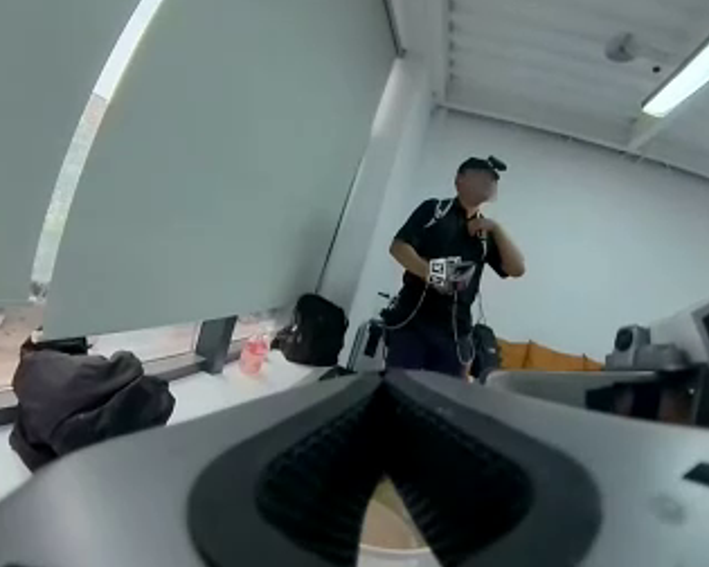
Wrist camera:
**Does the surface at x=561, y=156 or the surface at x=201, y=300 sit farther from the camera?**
The surface at x=561, y=156

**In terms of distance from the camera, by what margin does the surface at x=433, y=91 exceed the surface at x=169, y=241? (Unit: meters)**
1.84 m

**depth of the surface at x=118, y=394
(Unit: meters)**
0.75 m

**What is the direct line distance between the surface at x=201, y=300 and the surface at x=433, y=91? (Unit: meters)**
2.74 m

